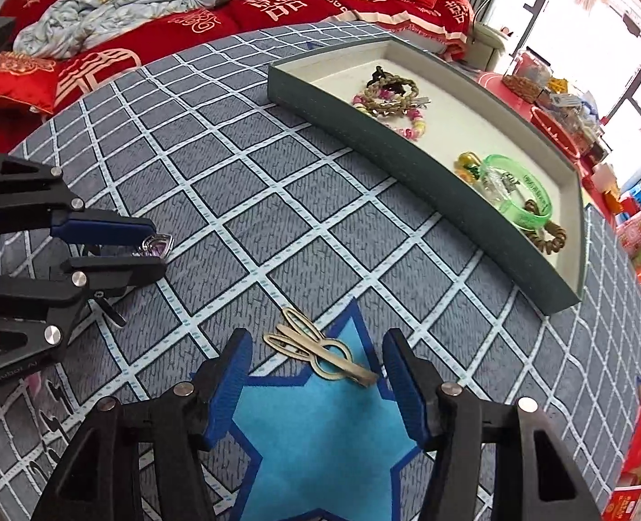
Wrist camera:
How far from the camera would you say the spot at (174, 402) is?
=> Approximately 6.7 centimeters
how about the spot at (327, 230), is it farther than 10 centimeters from the camera
Reply YES or NO.
=> YES
How far from the camera would you say the spot at (423, 479) is?
=> Approximately 10.3 centimeters
Which is the closer of the two, the spot at (379, 406) or the spot at (222, 104)?
=> The spot at (379, 406)
How far does the camera sit from the spot at (269, 312)?
=> Approximately 13.2 centimeters
Estimate depth: the spot at (170, 379).
=> Approximately 10.9 centimeters
